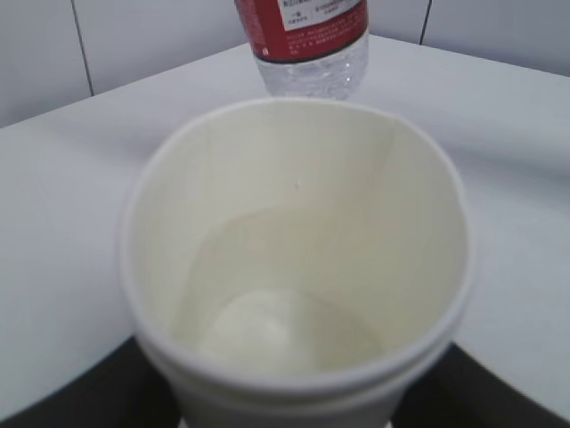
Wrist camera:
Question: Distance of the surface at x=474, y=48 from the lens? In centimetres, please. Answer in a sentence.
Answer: I'd say 55.2 cm.

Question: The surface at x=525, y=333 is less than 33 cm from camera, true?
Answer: yes

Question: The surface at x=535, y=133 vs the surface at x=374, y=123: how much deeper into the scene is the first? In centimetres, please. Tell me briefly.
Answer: Roughly 26.8 cm farther from the camera.

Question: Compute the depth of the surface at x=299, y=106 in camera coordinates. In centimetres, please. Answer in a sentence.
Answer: It's about 11.6 cm away.

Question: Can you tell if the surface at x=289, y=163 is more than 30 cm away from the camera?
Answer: no

